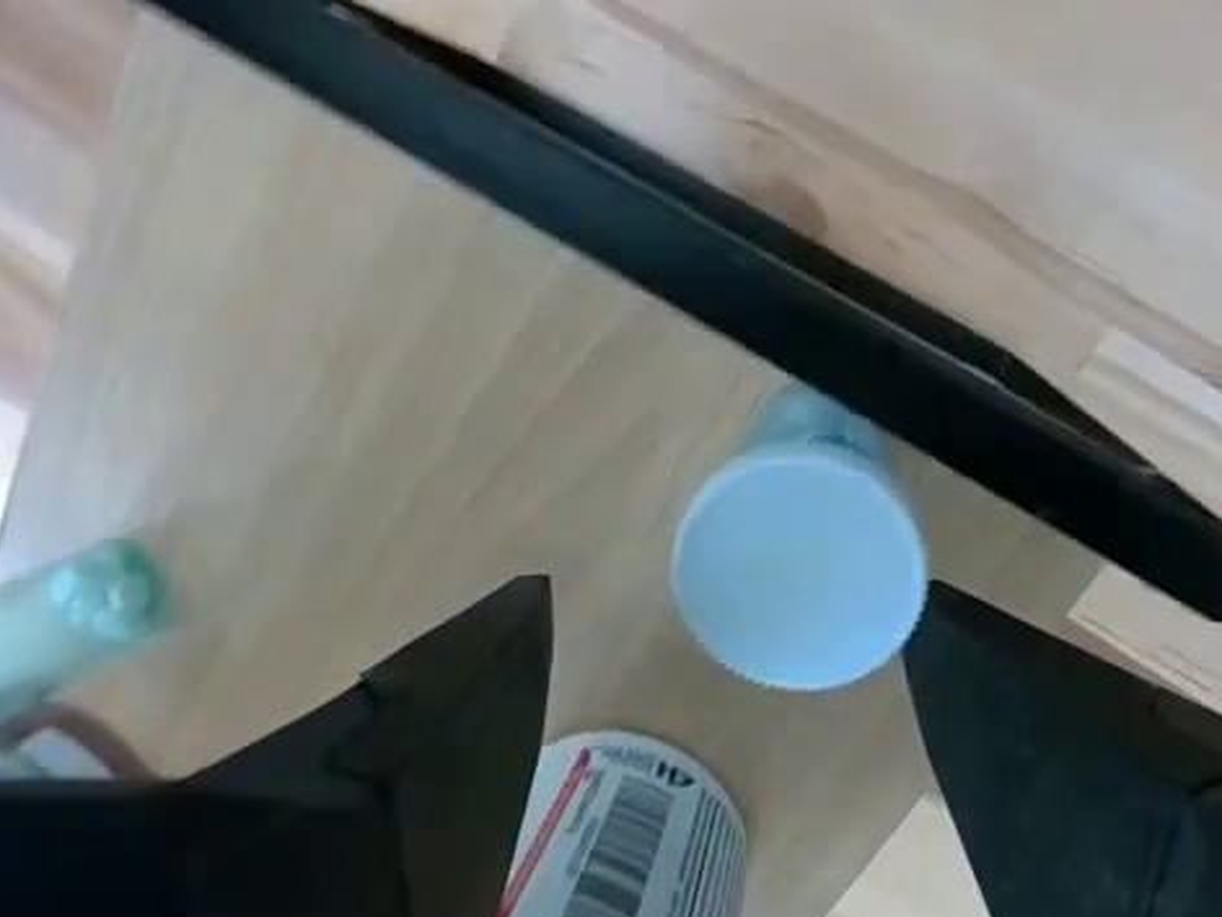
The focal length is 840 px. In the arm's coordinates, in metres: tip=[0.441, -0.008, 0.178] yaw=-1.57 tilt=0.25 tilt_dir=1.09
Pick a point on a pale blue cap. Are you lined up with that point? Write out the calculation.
Pale blue cap: pixel (798, 566)
Spot straight below the gripper: (823, 406)
Gap right in the picture ≈ 0.008 m, ignoring height (the point only appears left of the landing spot because of the viewpoint)
Gap up in the picture ≈ 0.015 m, ignoring height (the point only appears below the landing spot because of the viewpoint)
Picture right, in the arm's axes = (cos(yaw), sin(yaw)) = (cos(-1.57), sin(-1.57)) = (0.001, -1.000)
Picture up, in the arm's axes = (-sin(yaw), cos(yaw)) = (1.000, 0.001)
Move = gap right × picture right + gap up × picture up = 0.008 × (0.001, -1.000) + 0.015 × (1.000, 0.001) = (0.015, -0.008) m
New position = tip + move = (0.441, -0.008) + (0.015, -0.008) = (0.456, -0.016) m
Distance to move = √(0.015² + (-0.008)²) = 0.017 m
Lined up (within 0.02 m)? 0.017 < 0.02, so yes
